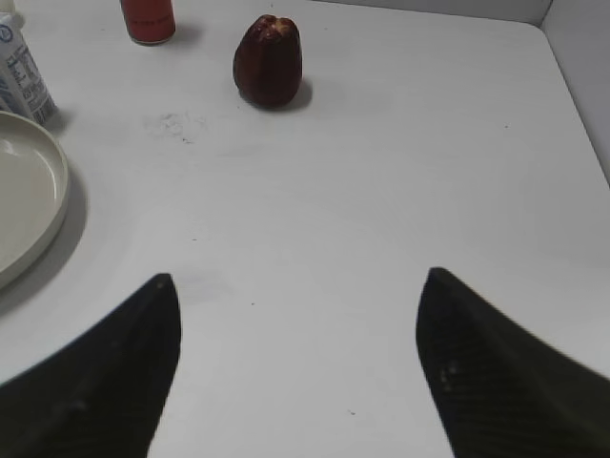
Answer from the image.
What depth does the camera see the point at (224, 158) at?
473 millimeters
Looking at this photo, what's the depth of the point at (581, 114)?
550 millimeters
How far does the camera sit from the point at (244, 292)?
373 millimeters
Determine whether the point at (516, 366) is positioned farther from the camera than the point at (434, 172). Answer yes or no.
No
Is the point at (406, 126) or the point at (274, 288) the nearer one?
The point at (274, 288)
